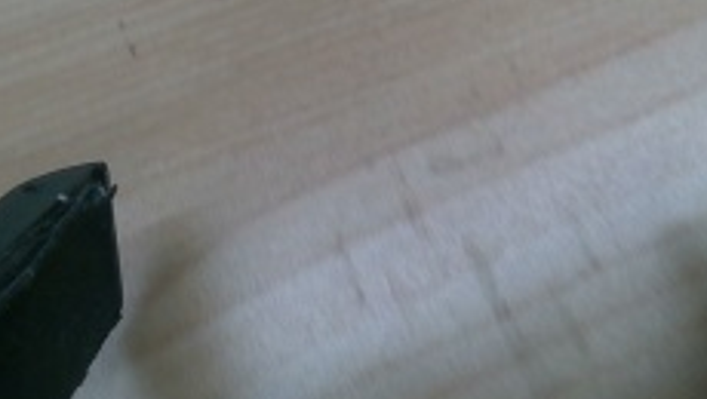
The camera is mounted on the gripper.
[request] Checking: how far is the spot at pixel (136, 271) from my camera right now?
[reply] 10.9 centimeters
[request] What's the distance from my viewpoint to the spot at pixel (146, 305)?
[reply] 10.7 centimeters
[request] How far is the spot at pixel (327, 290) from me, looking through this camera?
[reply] 10.6 centimeters
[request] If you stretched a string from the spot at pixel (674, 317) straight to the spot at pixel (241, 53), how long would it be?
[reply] 8.3 centimeters
